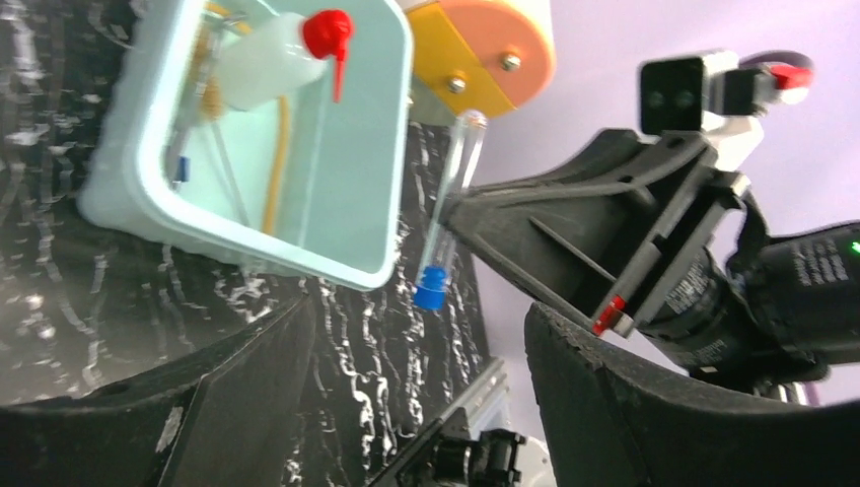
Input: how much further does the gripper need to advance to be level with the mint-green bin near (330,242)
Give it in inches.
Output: I'd say 7.3 inches.
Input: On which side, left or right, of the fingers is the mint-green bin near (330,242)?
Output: Left for the mint-green bin near (330,242).
